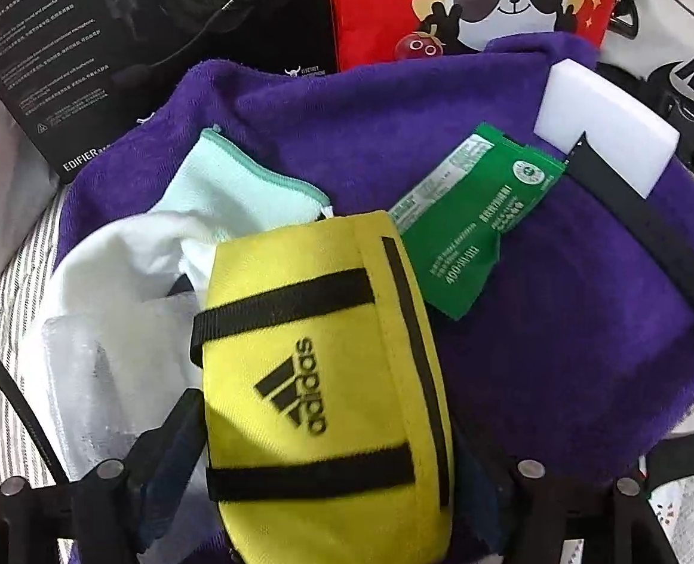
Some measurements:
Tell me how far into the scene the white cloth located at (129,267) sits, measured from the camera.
roughly 108 mm
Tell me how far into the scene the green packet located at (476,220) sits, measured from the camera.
roughly 157 mm
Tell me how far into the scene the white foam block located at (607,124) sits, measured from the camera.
roughly 147 mm
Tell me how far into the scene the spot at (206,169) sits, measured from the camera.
roughly 150 mm
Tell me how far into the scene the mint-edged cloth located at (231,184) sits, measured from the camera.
roughly 151 mm
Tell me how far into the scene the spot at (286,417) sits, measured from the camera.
roughly 88 mm
